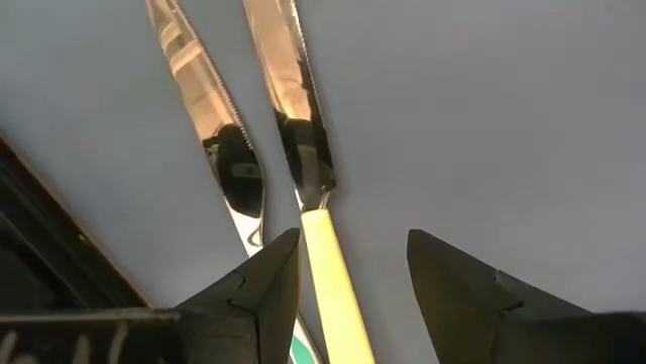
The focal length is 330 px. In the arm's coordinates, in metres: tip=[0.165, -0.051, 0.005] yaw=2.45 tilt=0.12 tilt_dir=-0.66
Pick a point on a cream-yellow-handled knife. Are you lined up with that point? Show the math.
Cream-yellow-handled knife: at (302, 192)
Going straight down, the gripper lands at: (357, 220)
Error right in the picture: about -0.019 m
Error up in the picture: about 0.014 m
Picture right, in the arm's axes = (cos(yaw), sin(yaw)) = (cos(2.45), sin(2.45)) = (-0.770, 0.638)
Picture up, in the arm's axes = (-sin(yaw), cos(yaw)) = (-0.638, -0.770)
Move = error right * picture right + error up * picture up = -0.019 * (-0.770, 0.638) + 0.014 * (-0.638, -0.770) = (0.006, -0.023) m
New position = tip + move = (0.165, -0.051) + (0.006, -0.023) = (0.171, -0.074) m
Length of the move = sqrt(0.006^2 + (-0.023)^2) = 0.024 m
Lined up (within 0.02 m)? 0.024 >= 0.02, so no
